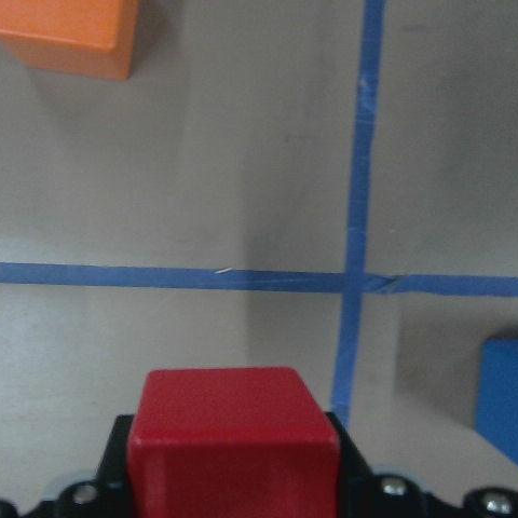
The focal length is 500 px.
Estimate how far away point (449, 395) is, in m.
0.253
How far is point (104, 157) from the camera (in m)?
0.237
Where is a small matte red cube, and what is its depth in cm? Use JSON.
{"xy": [231, 442], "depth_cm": 12.5}
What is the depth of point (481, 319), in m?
0.248
